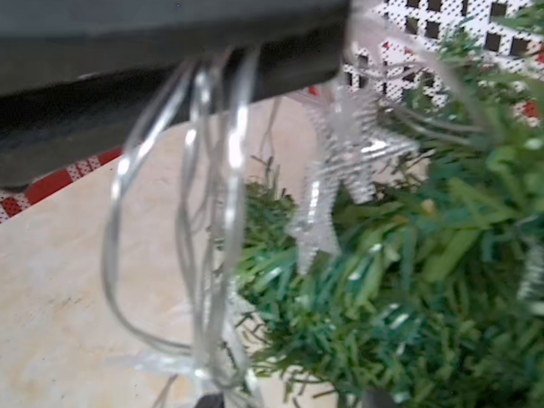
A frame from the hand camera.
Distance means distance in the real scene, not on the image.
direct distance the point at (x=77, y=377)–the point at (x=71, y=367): 13 millimetres
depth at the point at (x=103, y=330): 436 millimetres
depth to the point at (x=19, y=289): 487 millimetres
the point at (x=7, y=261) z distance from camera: 522 millimetres
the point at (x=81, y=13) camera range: 57 millimetres
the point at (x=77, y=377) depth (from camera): 402 millimetres
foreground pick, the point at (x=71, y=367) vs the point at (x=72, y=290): The point at (x=71, y=367)
